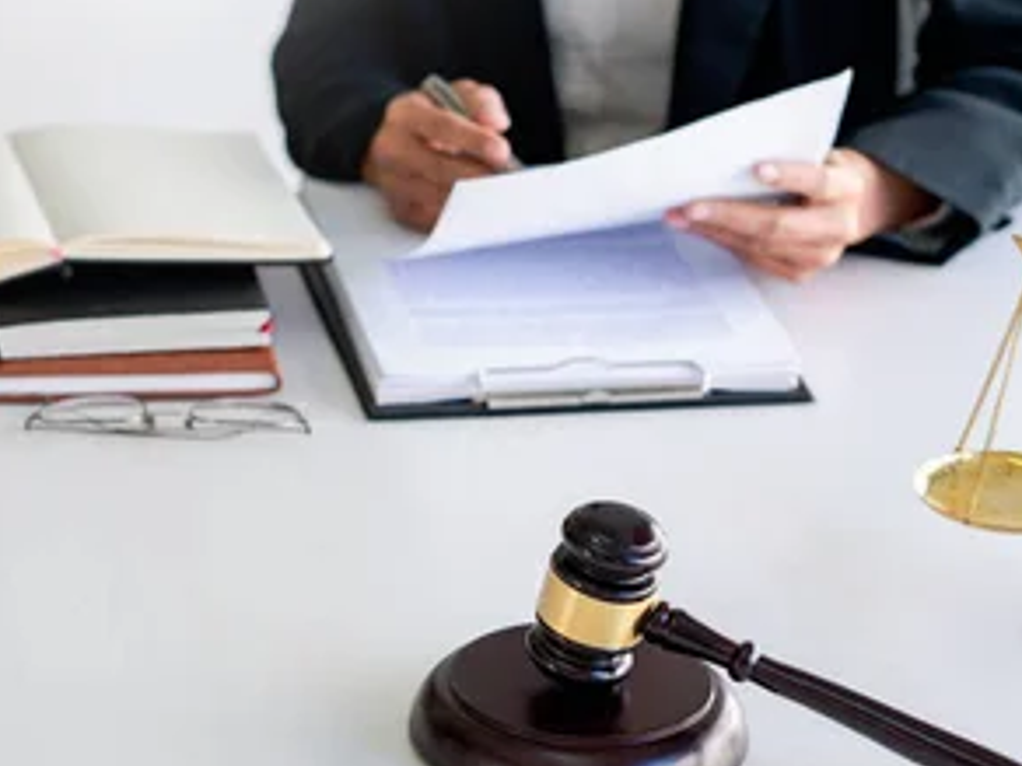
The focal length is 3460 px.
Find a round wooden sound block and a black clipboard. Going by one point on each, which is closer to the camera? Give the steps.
Round wooden sound block: at (575, 729), depth ≈ 135.9 cm
Black clipboard: at (509, 410), depth ≈ 161.7 cm
Depths: 135.9 < 161.7
Answer: round wooden sound block
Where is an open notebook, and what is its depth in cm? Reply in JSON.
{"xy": [26, 218], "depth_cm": 165.4}
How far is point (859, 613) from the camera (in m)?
1.470
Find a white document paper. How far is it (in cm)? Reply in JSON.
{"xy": [645, 173], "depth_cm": 165.6}
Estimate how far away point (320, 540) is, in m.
1.519
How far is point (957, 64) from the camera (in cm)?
186.3
